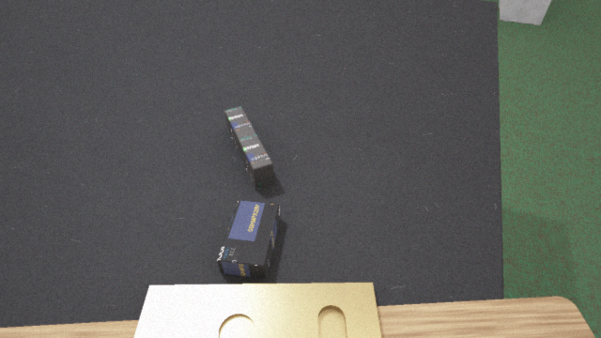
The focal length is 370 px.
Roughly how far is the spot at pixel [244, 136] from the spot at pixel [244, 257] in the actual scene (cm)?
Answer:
14.2
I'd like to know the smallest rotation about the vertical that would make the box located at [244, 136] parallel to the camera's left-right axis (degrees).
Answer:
67
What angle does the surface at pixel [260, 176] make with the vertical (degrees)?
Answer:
0
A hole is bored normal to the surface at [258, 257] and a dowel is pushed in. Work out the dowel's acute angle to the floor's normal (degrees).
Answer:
0
